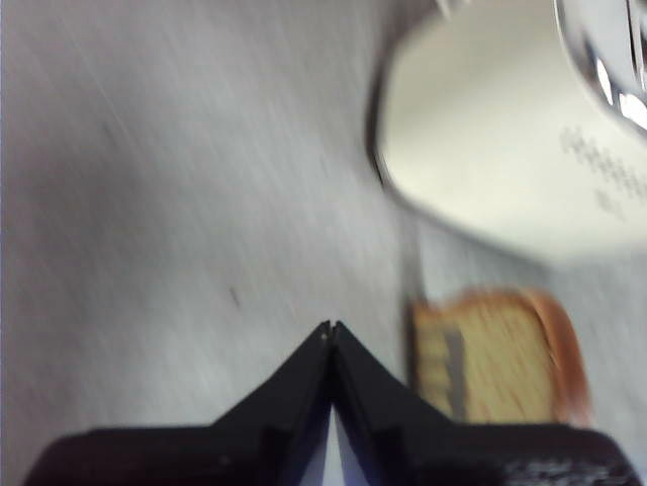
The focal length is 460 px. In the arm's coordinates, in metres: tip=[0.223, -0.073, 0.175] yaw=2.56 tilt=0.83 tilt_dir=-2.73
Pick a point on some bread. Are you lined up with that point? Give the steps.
Bread: at (499, 359)
Spot straight below the gripper: (181, 374)
Gap right in the image: about 0.155 m
Gap up in the image: about 0.007 m
Image right, in the arm's axes = (cos(yaw), sin(yaw)) = (cos(2.56), sin(2.56)) = (-0.836, 0.549)
Image up, in the arm's axes = (-sin(yaw), cos(yaw)) = (-0.549, -0.836)
Move = gap right * image right + gap up * image up = 0.155 * (-0.836, 0.549) + 0.007 * (-0.549, -0.836) = (-0.133, 0.079) m
Target = tip + move = (0.223, -0.073) + (-0.133, 0.079) = (0.090, 0.006) m
Length of the move = sqrt((-0.133)^2 + 0.079^2) = 0.155 m
Lined up (within 0.02 m)? 0.155 >= 0.02, so no
